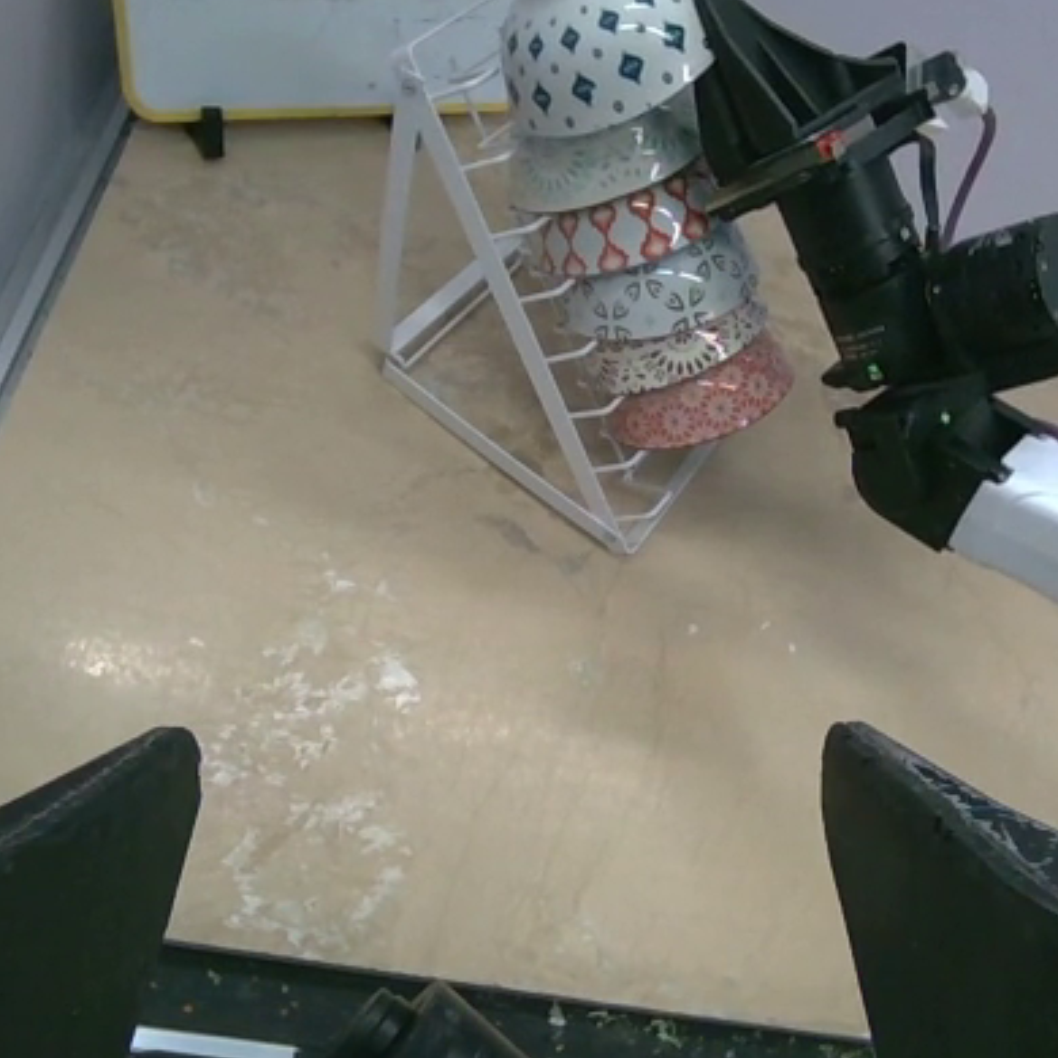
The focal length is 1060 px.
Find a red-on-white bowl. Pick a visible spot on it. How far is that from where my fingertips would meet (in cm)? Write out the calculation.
Where the fingertips would meet: pixel (508, 745), depth ~ 14.8 cm
Red-on-white bowl: pixel (720, 402), depth ~ 59.0 cm
Forward = object depth - fingertip depth = 59.0 - 14.8 = 44.2 cm
Right of the fingertips ~ 9.4 cm
Down from the fingertips ~ -11.7 cm
Distance = sqrt(forward**2 + right**2 + down**2) = sqrt(44.2**2 + 9.4**2 + (-11.7)**2) = 46.7 cm
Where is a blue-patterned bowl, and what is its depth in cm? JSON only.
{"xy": [603, 31], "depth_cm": 47.1}
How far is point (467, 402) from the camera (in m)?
0.675
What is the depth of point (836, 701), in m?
0.676
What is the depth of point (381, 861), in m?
0.523
